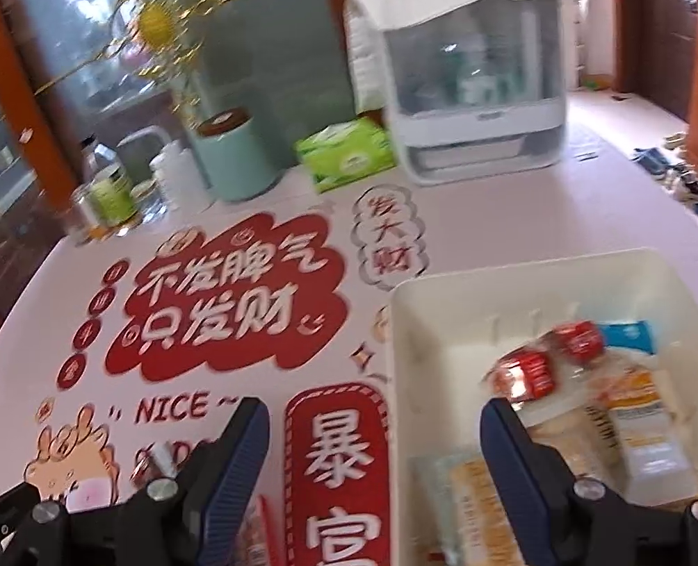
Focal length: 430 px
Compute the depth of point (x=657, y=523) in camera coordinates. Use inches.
Looks like 2.3 inches.
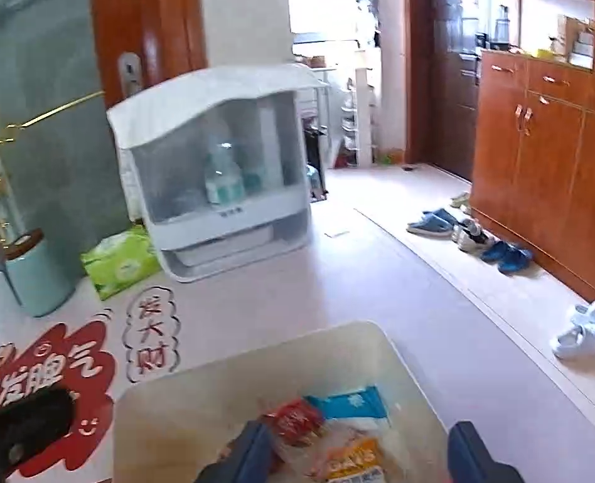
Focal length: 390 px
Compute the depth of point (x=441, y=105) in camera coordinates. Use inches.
Looks like 109.8 inches.
